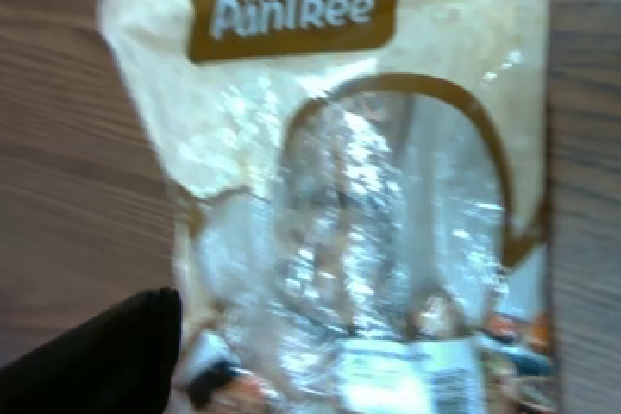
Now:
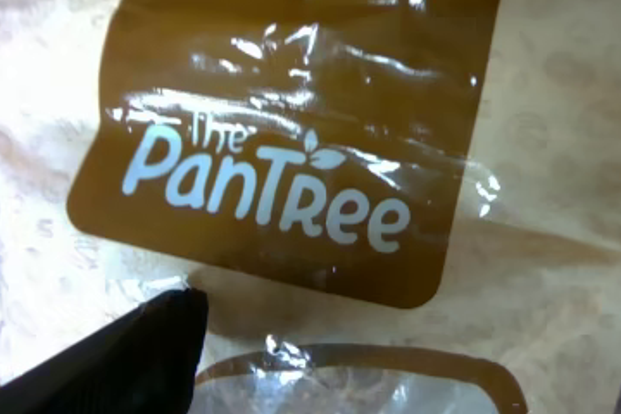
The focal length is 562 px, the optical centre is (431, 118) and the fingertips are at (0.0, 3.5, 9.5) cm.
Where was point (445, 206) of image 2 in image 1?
out of view
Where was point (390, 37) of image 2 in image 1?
out of view
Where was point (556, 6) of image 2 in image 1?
out of view
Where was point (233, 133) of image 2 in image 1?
out of view
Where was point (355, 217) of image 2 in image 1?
[341, 10]
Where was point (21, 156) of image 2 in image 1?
[156, 38]
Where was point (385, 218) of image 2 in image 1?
[358, 5]
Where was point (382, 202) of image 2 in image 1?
out of view
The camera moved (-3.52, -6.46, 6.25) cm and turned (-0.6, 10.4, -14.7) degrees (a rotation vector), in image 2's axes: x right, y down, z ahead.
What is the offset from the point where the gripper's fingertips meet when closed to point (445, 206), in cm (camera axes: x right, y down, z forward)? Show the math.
Match in image 1: out of view, so can't triangulate
Depth by eye ≈ 10.3 cm
Right of the camera = (x - centre x) × depth / focal length = (445 - 431) × 10.3 / 562 = 0.3 cm
Down from the camera = (y - centre y) × depth / focal length = (206 - 118) × 10.3 / 562 = 1.6 cm
Offset = (right, down, depth) - fingertips = (0.3, 1.6, 10.3) - (0.0, 3.5, 9.5) = (0.3, -1.9, 0.8) cm
Would closing now pinch that exact spot? no
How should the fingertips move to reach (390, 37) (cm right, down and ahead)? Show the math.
Match in image 1: out of view, so can't triangulate
Depth by eye ≈ 10.3 cm
Right of the camera = (x - centre x) × depth / focal length = (390 - 431) × 10.3 / 562 = -0.8 cm
Down from the camera = (y - centre y) × depth / focal length = (37 - 118) × 10.3 / 562 = -1.5 cm
Offset = (right, down, depth) - fingertips = (-0.8, -1.5, 10.3) - (0.0, 3.5, 9.5) = (-0.8, -5.0, 0.8) cm
Would closing now pinch that exact spot? no
